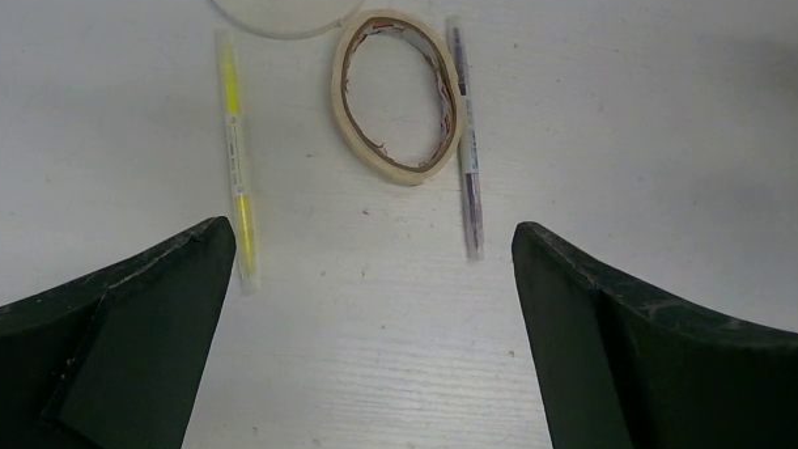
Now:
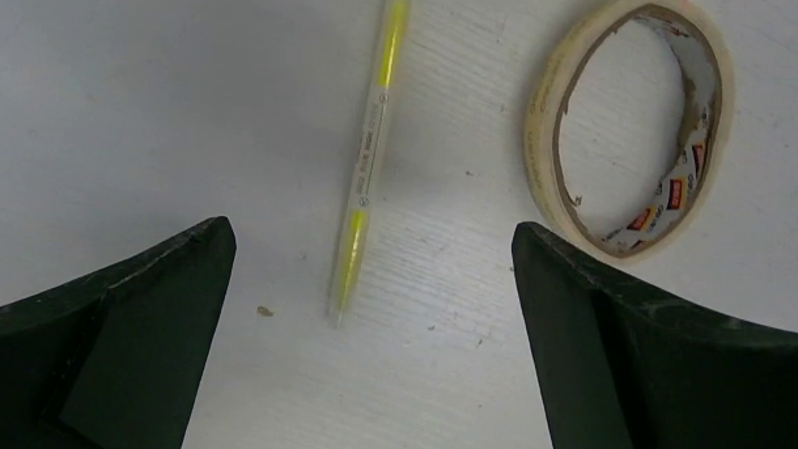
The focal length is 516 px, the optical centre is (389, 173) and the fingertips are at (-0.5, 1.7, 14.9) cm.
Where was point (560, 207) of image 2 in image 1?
[369, 151]
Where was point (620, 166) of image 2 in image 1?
[409, 121]
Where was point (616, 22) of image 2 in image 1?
[356, 35]
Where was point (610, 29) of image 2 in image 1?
[354, 39]
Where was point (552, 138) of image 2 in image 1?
[345, 110]
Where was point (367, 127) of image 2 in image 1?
[229, 141]
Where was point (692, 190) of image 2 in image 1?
[452, 115]
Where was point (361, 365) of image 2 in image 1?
[281, 318]
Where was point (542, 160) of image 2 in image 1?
[344, 126]
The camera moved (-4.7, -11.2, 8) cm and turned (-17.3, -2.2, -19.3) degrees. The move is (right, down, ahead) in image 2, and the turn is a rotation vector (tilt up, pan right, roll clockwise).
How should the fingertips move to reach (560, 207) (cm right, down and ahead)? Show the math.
Same point in image 1: (369, 151)
Lens distortion: small
Without the rotation = (369, 151) rotated by (17.3, 2.2, 19.3) degrees = (424, -11)
Disparity in y = -11 - 207 = -218 px
Pixels from centre = -11 - 173 = -184 px
Depth = (focal length * move down - pixels from centre * move ahead) / disparity = (516 * (-11.2) - (-184) * 8) / (-218) = (-5779.2 - (-1472)) / (-218) = -4307.2 / (-218) = 19.8 cm
Right of the camera = (x - centre x) * depth / focal length = (560 - 389) * 19.8 / 516 = 6.6 cm
Down from the camera = (y - centre y) * depth / focal length = (207 - 173) * 19.8 / 516 = 1.3 cm
From the fingertips = (right, down, depth) - fingertips = (6.6, 1.3, 19.8) - (-0.5, 1.7, 14.9) = (7.1, -0.4, 4.9) cm
Between the fingers? no
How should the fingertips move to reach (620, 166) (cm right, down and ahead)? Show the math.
Same point in image 1: (409, 121)
Lens distortion: small
Without the rotation = (409, 121) rotated by (17.3, 2.2, 19.3) degrees = (476, -30)
Disparity in y = -30 - 166 = -196 px
Pixels from centre = -30 - 173 = -203 px
Depth = (focal length * move down - pixels from centre * move ahead) / disparity = (516 * (-11.2) - (-203) * 8) / (-196) = (-5779.2 - (-1624)) / (-196) = -4155.2 / (-196) = 21.2 cm
Right of the camera = (x - centre x) * depth / focal length = (620 - 389) * 21.2 / 516 = 9.5 cm
Down from the camera = (y - centre y) * depth / focal length = (166 - 173) * 21.2 / 516 = -0.3 cm
From the fingertips = (right, down, depth) - fingertips = (9.5, -0.3, 21.2) - (-0.5, 1.7, 14.9) = (10.0, -2.0, 6.3) cm
Between the fingers? no
